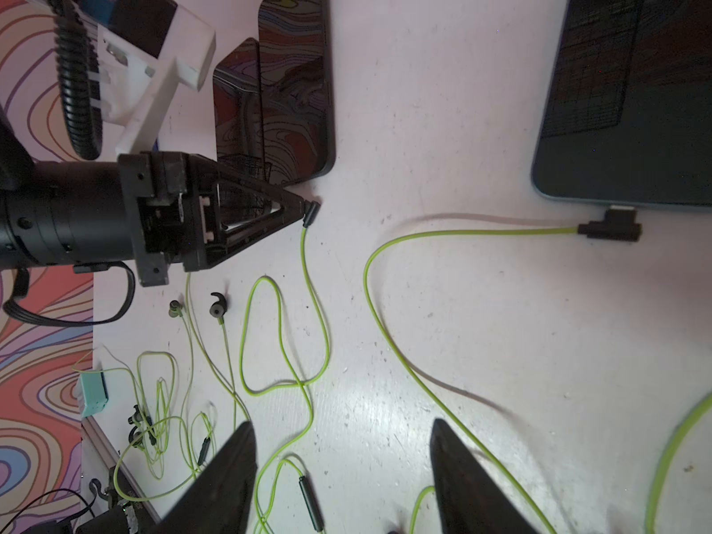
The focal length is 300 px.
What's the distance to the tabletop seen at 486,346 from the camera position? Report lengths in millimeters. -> About 168 millimeters
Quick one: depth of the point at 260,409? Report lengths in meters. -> About 0.276 meters
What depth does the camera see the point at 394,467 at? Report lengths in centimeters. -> About 20.0 centimeters
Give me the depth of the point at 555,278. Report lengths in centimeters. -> About 15.0 centimeters
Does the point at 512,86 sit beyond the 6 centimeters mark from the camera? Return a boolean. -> True
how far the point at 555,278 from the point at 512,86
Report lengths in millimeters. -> About 94 millimeters
